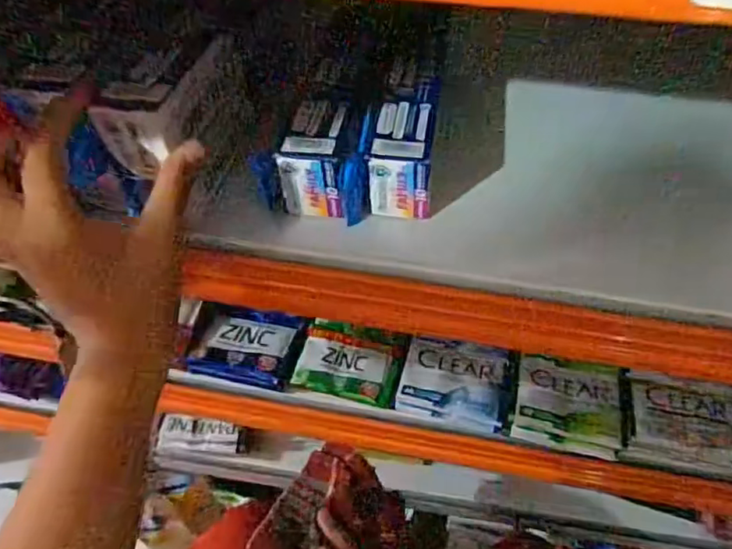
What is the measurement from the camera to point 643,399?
44.2cm

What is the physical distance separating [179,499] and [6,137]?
2.223ft

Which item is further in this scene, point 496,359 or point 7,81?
point 496,359

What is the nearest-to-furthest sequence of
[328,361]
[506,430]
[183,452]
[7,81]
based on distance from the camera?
[7,81]
[506,430]
[328,361]
[183,452]

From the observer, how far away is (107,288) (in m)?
0.286

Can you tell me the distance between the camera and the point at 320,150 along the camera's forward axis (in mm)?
322

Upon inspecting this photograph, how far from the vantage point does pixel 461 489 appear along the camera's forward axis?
0.588 metres

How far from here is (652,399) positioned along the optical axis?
440 mm

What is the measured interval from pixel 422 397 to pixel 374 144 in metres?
0.233

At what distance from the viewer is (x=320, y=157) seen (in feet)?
1.051

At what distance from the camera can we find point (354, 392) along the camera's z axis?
47.7 centimetres

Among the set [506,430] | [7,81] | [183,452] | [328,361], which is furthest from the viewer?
[183,452]

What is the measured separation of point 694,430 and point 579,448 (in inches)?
3.59

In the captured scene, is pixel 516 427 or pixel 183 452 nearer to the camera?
pixel 516 427

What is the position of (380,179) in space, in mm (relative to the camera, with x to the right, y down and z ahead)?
(9, -56, 325)

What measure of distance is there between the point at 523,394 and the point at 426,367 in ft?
0.281

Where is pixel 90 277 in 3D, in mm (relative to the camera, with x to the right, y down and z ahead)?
(-135, 1, 282)

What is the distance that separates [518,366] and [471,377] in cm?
4.5

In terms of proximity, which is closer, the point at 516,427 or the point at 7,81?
the point at 7,81

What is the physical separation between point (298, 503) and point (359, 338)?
148mm

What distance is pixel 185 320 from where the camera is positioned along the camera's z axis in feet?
1.687

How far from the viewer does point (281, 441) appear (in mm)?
614

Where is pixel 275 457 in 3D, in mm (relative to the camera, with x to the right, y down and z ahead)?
(-98, 200, 610)
